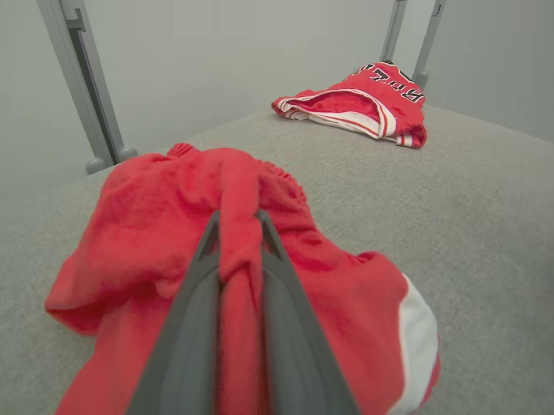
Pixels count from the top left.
estimated depth of the surface at (x=373, y=33) ... 1015 mm.
the surface at (x=430, y=264) depth beyond the shorts at pixel (x=138, y=230) ... 107 mm.
the surface at (x=66, y=367) z-depth ... 139 mm.
deeper object, the surface at (x=452, y=224) vs the surface at (x=463, y=353) ... The surface at (x=452, y=224).
